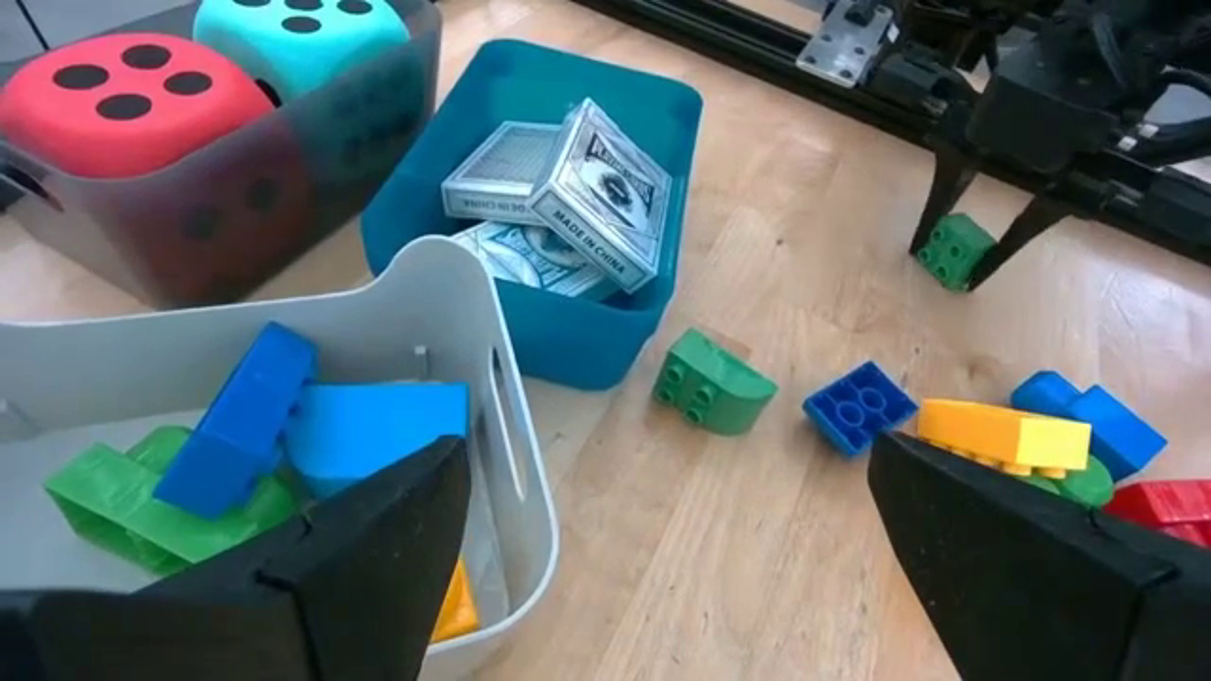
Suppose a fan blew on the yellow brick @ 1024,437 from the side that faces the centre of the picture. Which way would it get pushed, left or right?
Right
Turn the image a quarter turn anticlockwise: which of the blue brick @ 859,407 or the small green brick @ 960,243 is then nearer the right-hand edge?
The blue brick
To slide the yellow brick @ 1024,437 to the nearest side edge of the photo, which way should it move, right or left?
Right
